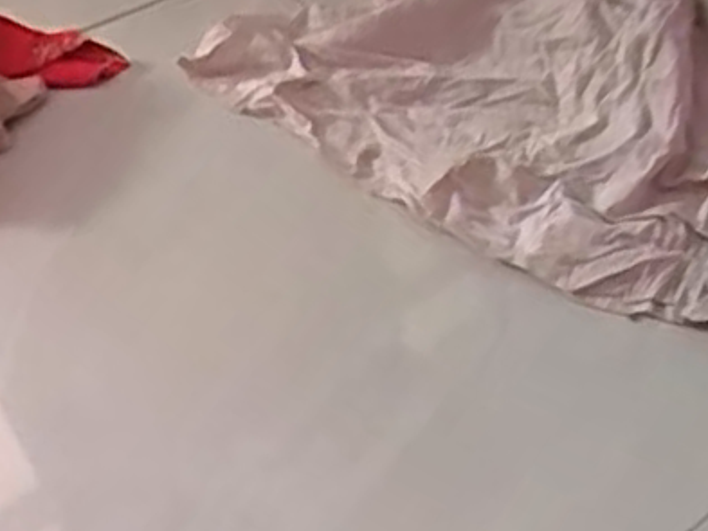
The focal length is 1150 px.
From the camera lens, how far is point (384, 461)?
581 mm

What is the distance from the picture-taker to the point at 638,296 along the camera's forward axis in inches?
24.45

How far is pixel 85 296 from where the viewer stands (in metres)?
0.677

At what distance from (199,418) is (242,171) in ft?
0.647

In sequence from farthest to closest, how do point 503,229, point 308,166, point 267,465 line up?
point 308,166 > point 503,229 > point 267,465

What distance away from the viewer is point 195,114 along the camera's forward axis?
0.812 metres

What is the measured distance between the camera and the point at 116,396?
0.621 metres

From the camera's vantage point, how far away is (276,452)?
0.583 metres

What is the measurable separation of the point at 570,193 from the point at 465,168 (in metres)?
0.069

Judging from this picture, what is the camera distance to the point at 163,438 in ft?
1.964

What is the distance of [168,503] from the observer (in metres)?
0.567

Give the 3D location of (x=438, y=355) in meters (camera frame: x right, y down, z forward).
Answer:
(0.046, 0.049, 0.620)

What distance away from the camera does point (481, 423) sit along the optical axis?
59.2cm

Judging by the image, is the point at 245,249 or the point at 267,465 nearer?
the point at 267,465

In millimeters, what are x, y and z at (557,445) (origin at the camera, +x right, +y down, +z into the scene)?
(103, 92, 576)

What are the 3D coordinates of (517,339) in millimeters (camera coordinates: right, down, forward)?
(89, 40, 620)

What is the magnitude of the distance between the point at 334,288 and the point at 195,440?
12.0 centimetres

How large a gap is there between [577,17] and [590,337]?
0.856 ft

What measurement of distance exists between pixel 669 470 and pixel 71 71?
0.527 meters

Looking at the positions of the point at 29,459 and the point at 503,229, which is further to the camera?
the point at 503,229

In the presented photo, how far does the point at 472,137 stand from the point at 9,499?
35.0 centimetres

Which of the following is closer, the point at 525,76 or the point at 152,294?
the point at 152,294

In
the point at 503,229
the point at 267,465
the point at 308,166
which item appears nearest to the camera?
the point at 267,465
